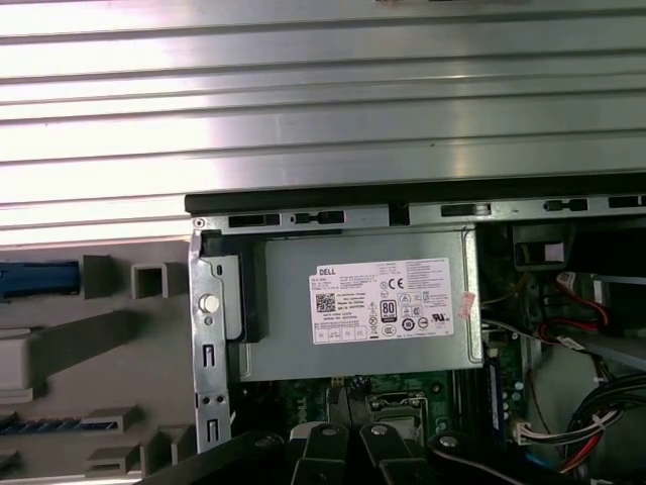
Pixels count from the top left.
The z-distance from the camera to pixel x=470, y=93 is 15.1 inches.
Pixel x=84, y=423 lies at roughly 13.4 inches from the camera.
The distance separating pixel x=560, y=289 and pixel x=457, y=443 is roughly 10.3 inches.
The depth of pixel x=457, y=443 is 3.8 inches.
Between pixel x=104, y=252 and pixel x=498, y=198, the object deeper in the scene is pixel x=104, y=252.
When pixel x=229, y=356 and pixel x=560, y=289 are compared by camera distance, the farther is pixel x=560, y=289.
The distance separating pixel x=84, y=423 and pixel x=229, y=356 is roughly 8.9 inches.
